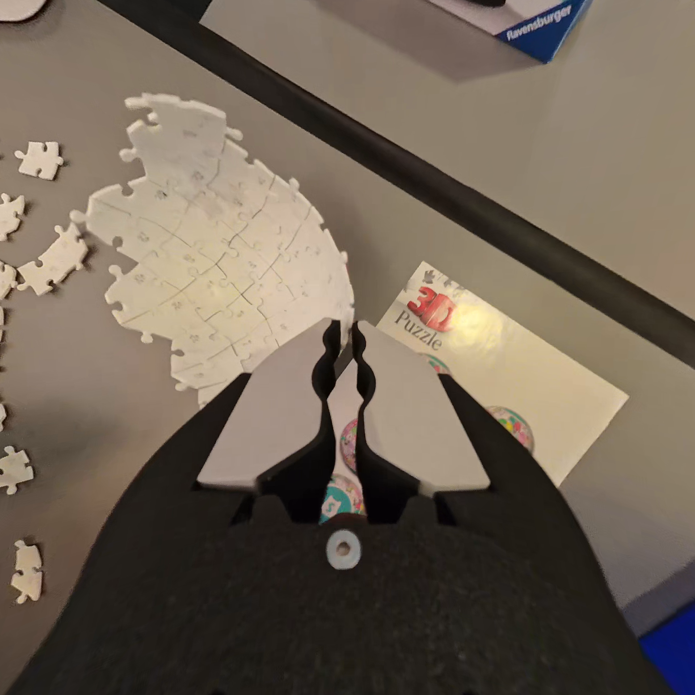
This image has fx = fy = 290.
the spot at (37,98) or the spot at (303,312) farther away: the spot at (37,98)
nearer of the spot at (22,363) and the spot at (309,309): the spot at (309,309)
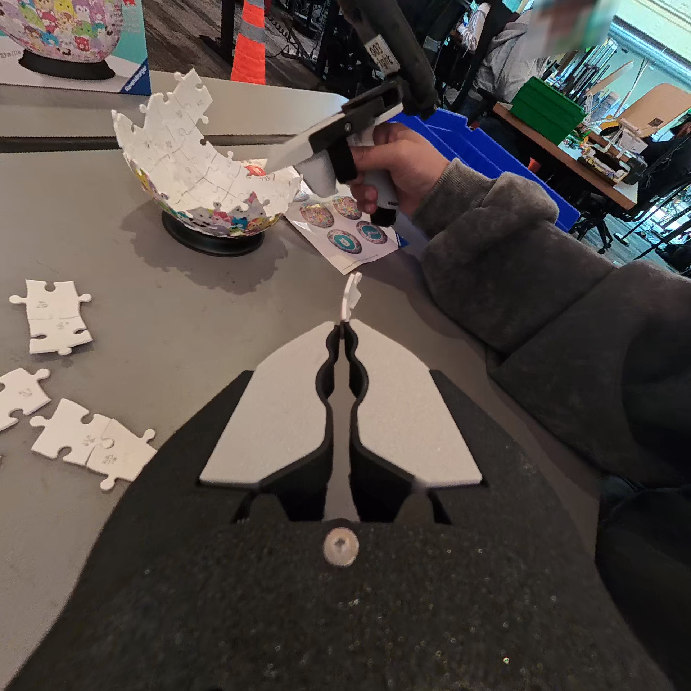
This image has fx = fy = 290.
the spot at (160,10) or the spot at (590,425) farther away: the spot at (160,10)
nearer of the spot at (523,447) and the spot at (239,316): the spot at (239,316)
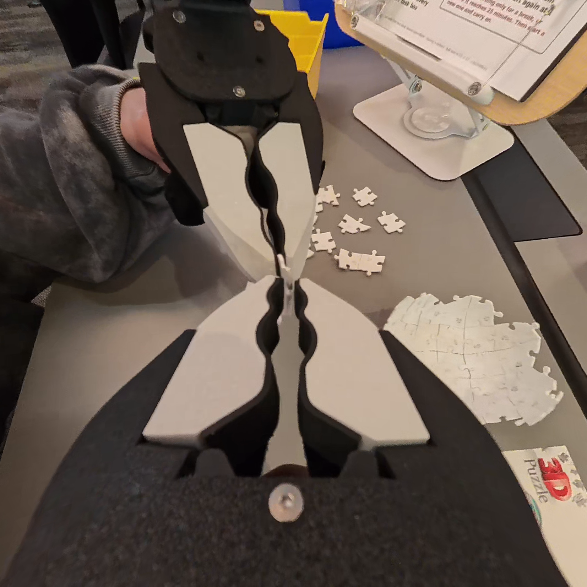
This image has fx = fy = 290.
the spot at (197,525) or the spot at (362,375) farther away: the spot at (362,375)
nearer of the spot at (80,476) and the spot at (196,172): the spot at (80,476)
